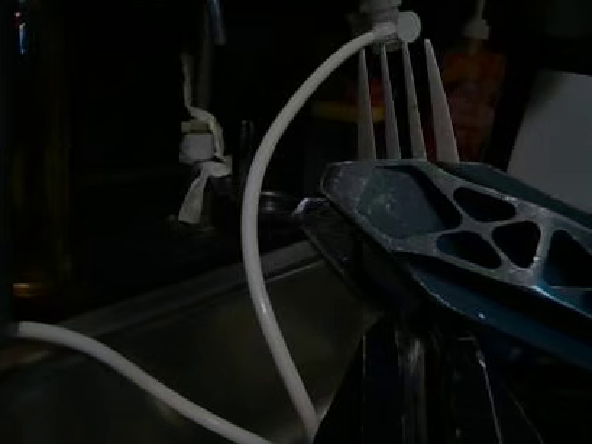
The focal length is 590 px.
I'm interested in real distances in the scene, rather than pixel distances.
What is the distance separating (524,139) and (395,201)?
2.499 ft

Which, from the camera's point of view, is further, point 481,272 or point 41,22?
point 41,22

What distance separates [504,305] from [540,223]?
18 millimetres

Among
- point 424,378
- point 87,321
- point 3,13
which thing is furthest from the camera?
point 87,321

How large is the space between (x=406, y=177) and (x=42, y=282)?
1.293ft

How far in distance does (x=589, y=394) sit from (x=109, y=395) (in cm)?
38.8

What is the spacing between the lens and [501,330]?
0.319 ft

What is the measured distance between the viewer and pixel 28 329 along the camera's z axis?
39.4 centimetres

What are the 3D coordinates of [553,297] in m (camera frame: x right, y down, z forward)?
(0.044, 0.013, 0.097)

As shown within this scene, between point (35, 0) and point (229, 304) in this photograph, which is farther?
point (229, 304)

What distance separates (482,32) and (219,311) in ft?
1.49

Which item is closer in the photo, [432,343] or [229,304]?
[432,343]

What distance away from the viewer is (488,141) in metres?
0.71

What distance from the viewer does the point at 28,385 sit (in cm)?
39.0

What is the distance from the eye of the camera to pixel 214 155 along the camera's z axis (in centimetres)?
53.0

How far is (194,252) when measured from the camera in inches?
20.85

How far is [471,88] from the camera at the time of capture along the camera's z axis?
68.7 centimetres

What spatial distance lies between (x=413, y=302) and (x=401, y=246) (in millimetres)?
10

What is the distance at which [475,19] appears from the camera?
0.68 metres

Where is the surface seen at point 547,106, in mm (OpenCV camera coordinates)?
(345, -159, 773)

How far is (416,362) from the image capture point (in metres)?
0.09

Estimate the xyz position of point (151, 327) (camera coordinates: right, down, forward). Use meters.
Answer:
(-0.111, 0.082, 0.475)

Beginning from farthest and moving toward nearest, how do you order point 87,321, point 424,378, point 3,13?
point 87,321
point 3,13
point 424,378
